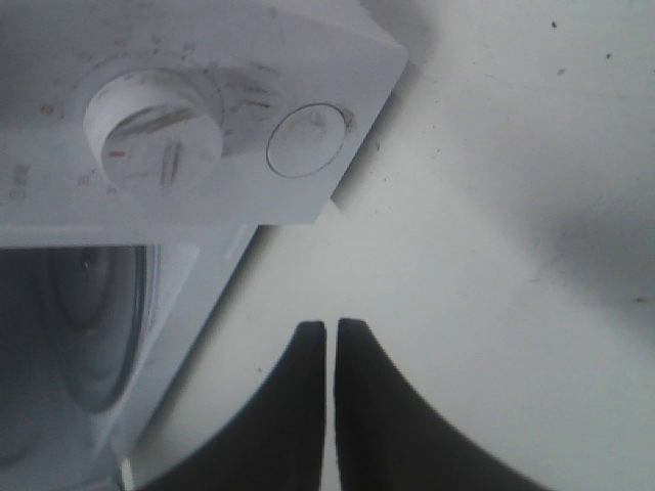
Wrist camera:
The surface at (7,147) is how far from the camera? 147 mm
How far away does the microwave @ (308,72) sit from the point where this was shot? 180 mm
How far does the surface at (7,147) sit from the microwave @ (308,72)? 96 mm
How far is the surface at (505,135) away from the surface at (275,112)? 84 mm
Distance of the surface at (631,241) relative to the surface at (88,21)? 166 mm
